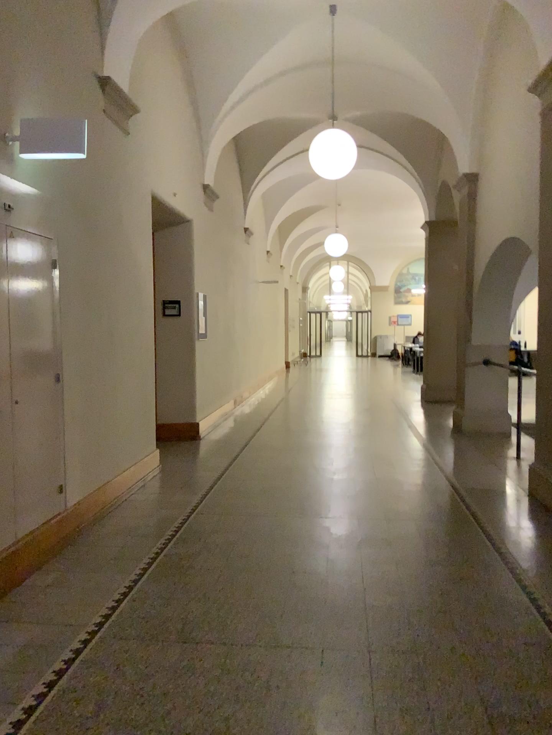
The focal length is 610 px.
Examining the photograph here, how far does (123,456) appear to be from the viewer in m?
4.97

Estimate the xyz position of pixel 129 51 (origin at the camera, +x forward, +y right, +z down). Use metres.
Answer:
(4.87, -1.16, -2.46)

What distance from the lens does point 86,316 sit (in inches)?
172

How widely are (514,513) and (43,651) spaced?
3.22 meters

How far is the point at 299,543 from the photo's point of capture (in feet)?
12.7

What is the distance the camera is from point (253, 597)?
3094mm

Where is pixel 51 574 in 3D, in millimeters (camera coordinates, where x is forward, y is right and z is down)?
(3416, -1250, 1205)

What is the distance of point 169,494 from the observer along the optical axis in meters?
4.93

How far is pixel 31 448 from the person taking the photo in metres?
3.48

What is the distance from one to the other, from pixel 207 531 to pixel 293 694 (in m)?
1.86

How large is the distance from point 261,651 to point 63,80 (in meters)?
3.63

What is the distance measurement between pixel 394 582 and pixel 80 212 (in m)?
3.15

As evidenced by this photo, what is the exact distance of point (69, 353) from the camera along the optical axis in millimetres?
4000

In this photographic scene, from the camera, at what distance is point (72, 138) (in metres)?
3.32

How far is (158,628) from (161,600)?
0.95ft

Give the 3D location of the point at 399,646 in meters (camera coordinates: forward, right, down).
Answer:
(2.63, 0.54, 1.24)

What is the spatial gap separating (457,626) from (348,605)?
517mm

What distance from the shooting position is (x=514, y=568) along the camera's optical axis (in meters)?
3.43
